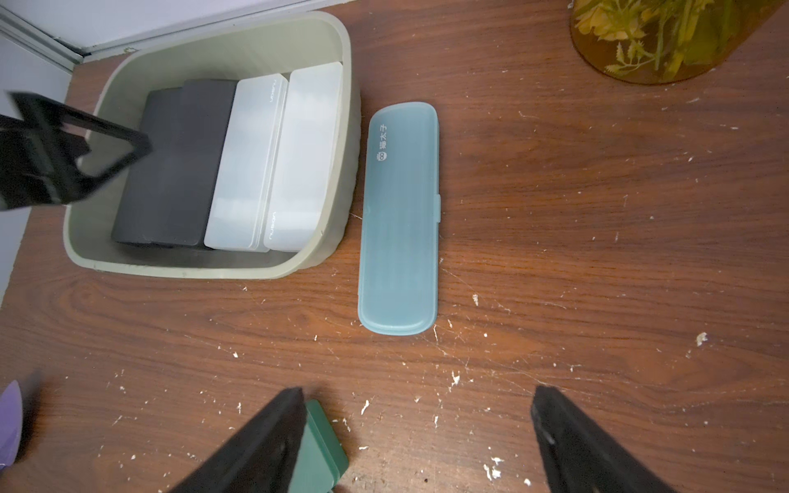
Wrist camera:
The gap between the jaw tips and the teal case at (399, 218) is about 18.8 centimetres.
